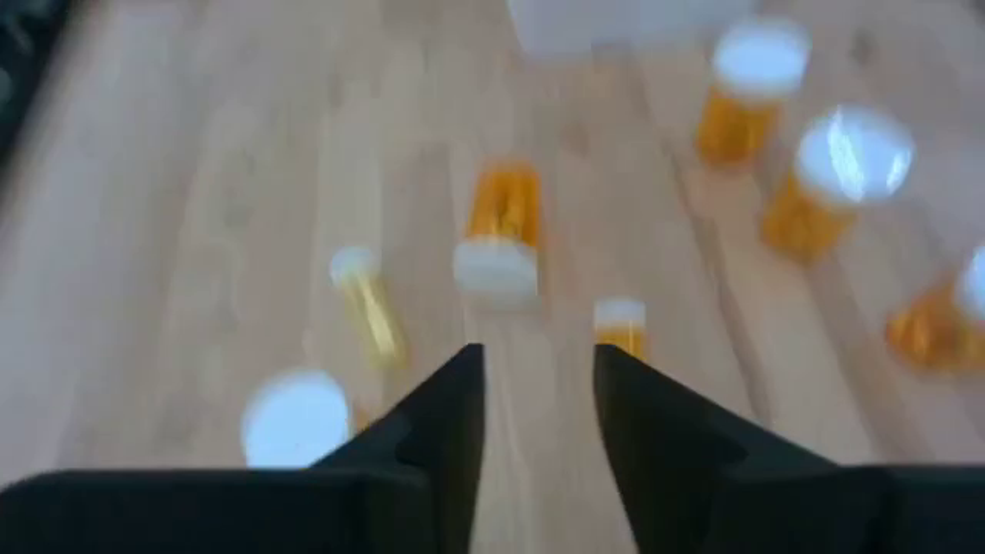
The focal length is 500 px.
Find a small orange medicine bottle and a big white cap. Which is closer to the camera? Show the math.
Small orange medicine bottle: at (497, 251), depth ≈ 24.9 cm
Big white cap: at (856, 148), depth ≈ 22.4 cm
Comparison: 22.4 < 24.9
Closer: big white cap
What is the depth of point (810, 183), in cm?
22.4
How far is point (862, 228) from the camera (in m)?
0.28
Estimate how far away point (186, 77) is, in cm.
41.0
